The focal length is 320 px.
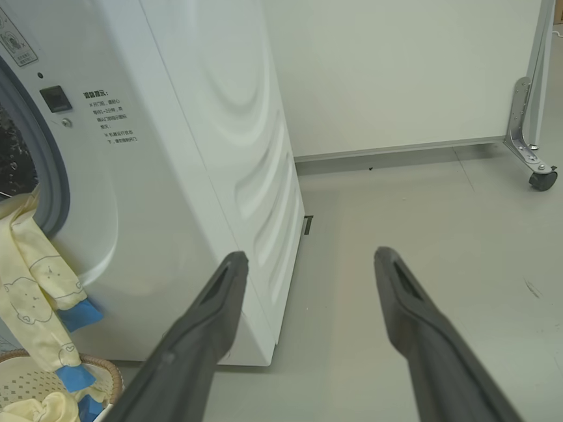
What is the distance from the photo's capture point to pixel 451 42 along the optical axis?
65.6 cm

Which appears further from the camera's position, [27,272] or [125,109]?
[27,272]

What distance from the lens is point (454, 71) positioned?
690mm

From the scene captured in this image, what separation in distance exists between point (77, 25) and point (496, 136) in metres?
0.89

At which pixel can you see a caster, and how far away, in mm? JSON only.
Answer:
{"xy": [543, 177], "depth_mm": 655}

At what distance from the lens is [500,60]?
0.66 meters

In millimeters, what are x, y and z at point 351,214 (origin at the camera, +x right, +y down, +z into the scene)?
(177, 6, 792)

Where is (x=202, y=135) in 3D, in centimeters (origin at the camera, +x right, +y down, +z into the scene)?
(-8.4, -8.1, 34.7)

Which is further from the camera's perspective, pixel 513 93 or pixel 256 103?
pixel 513 93

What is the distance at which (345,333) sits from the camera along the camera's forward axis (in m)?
0.54

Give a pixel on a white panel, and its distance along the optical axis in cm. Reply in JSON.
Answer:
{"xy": [405, 69], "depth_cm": 70.7}

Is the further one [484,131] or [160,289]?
[484,131]

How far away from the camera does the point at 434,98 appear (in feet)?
2.42

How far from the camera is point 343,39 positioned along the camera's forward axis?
69.1cm

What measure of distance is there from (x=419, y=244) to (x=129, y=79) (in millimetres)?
603

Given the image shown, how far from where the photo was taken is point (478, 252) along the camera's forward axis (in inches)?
23.67

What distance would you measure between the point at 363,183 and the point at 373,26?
387mm

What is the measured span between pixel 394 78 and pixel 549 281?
535 millimetres

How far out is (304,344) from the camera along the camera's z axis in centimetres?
54.8
